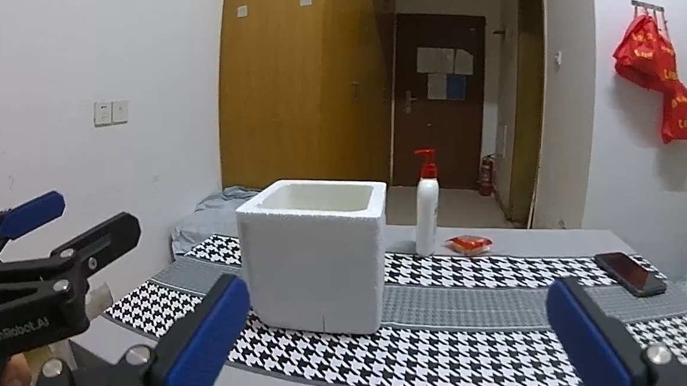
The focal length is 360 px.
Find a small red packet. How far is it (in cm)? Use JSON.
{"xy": [466, 245], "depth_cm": 67.7}
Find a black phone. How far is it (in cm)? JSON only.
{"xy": [619, 266], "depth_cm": 56.7}
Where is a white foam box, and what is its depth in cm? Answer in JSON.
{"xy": [309, 237], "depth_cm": 39.7}
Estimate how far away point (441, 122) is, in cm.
414.0
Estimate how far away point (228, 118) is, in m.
1.75
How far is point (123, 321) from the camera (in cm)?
36.9
